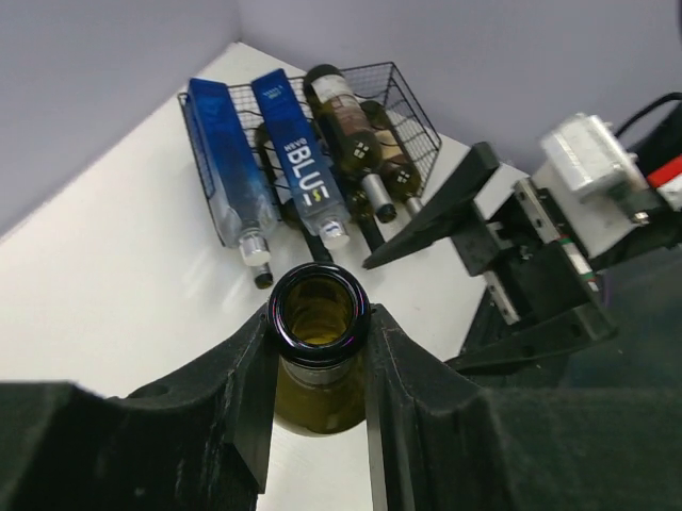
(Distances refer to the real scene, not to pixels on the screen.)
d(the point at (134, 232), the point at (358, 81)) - 55 centimeters
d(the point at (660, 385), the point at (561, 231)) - 59 centimeters
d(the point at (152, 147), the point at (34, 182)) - 20 centimeters
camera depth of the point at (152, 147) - 77 centimeters
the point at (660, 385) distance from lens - 65 centimeters
